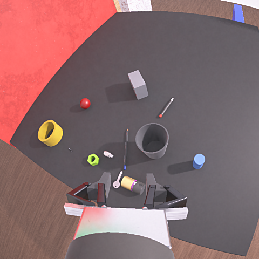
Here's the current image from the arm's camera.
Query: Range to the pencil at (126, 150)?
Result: 51.7 centimeters
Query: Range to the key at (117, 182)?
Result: 47.7 centimeters
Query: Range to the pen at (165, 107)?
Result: 55.2 centimeters
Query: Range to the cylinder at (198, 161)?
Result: 40.4 centimeters
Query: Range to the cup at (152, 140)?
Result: 50.7 centimeters
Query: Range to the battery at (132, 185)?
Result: 43.3 centimeters
